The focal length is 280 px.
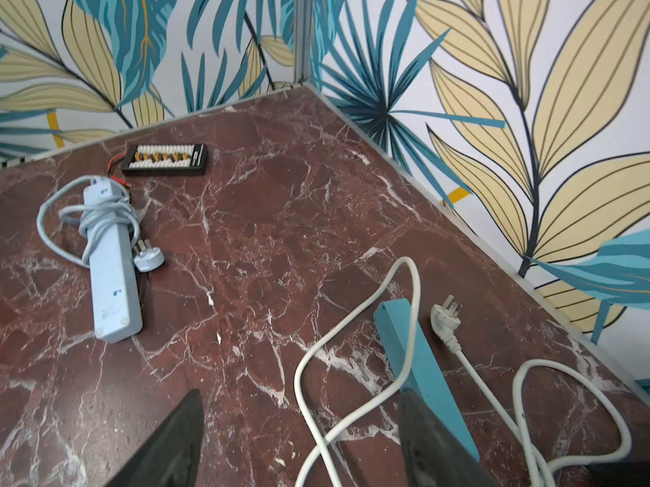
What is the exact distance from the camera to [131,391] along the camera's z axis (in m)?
0.301

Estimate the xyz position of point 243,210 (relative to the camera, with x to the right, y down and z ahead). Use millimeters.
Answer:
(-139, -53, 466)

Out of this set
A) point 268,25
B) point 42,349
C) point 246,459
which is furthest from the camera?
point 268,25

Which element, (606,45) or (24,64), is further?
(24,64)

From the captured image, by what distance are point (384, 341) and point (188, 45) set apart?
0.670m

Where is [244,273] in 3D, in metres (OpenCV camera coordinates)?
(-0.119, 0.041, 0.401)

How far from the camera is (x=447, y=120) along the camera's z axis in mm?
485

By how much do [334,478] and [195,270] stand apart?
28.8 cm

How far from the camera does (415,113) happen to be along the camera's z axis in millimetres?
530

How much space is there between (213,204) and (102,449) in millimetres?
328

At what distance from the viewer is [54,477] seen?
0.829ft

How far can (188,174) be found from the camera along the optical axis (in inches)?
19.43

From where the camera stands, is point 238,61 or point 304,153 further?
point 238,61

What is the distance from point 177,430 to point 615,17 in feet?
1.559

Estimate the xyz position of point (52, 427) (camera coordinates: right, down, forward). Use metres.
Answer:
(-0.289, 0.182, 0.273)

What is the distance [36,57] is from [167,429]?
0.712 metres

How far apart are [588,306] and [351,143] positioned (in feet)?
1.464

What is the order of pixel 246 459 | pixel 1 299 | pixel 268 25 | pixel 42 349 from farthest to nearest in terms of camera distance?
pixel 268 25 > pixel 1 299 > pixel 42 349 > pixel 246 459

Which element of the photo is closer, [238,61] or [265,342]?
[265,342]

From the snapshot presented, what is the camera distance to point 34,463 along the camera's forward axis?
256mm

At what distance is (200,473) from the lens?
0.272m

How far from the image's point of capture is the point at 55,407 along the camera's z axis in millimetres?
282

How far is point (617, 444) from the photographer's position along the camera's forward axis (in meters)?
0.342
